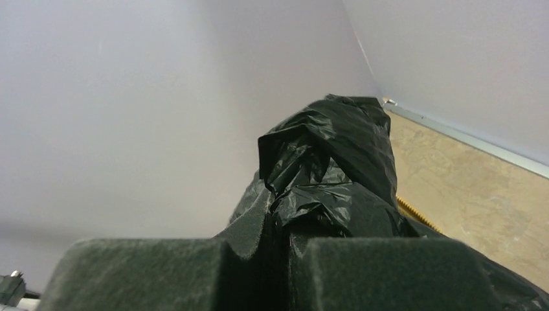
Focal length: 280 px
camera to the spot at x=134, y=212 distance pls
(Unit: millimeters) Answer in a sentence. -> Its depth is about 687 mm.
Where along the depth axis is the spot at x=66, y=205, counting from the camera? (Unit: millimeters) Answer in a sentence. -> The camera is 613 mm from the spot at x=66, y=205.
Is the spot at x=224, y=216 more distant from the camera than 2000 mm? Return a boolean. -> False
